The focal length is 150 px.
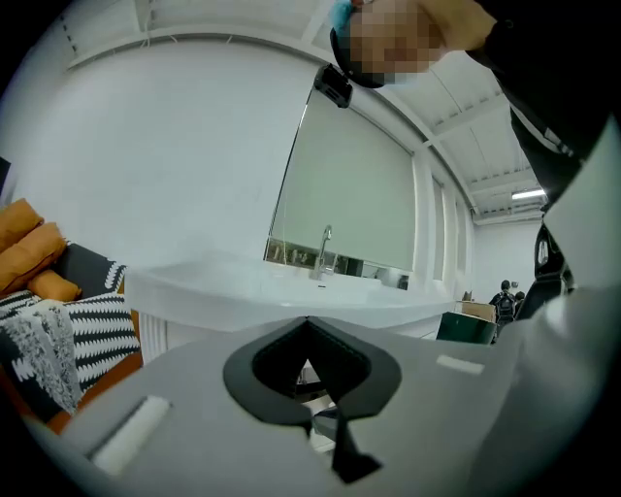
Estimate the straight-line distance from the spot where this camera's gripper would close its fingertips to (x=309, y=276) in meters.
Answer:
0.584

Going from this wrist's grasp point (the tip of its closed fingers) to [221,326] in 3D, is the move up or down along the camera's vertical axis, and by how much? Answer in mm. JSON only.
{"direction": "down", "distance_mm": 54}

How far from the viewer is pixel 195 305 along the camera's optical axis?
15.0cm

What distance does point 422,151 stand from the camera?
1.479m

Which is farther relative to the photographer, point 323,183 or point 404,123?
point 404,123

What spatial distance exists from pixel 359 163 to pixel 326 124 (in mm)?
424

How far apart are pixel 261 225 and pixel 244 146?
0.424 meters

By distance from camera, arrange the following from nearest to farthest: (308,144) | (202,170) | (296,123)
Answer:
1. (202,170)
2. (296,123)
3. (308,144)

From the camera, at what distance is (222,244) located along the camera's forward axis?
0.604m

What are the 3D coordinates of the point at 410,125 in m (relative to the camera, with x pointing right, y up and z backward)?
(1.277, 1.469, -1.253)

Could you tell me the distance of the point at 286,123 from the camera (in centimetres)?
69.9

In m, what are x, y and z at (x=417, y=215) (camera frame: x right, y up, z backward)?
(1.337, 0.369, -1.490)

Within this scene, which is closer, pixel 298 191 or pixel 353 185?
pixel 298 191

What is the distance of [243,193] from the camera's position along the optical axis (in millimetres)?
632

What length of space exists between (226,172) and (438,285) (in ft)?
9.441

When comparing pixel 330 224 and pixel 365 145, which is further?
pixel 365 145

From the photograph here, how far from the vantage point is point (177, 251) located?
526 millimetres

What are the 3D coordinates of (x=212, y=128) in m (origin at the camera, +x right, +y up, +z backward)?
(-0.484, 0.602, -0.551)

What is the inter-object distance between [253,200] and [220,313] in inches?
23.23

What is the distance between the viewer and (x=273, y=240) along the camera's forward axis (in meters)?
0.863

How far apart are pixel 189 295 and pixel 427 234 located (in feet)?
6.361

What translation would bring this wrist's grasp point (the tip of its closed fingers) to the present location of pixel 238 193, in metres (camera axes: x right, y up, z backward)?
(-0.324, 0.295, -0.513)

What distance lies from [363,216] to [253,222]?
2.793 ft

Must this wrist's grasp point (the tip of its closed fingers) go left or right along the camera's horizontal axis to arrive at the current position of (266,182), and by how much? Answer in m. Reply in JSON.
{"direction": "left", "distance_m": 0.204}

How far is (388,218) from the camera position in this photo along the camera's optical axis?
4.096ft

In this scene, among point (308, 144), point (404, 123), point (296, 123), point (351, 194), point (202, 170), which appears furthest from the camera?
point (404, 123)

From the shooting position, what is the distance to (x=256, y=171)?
65.2cm
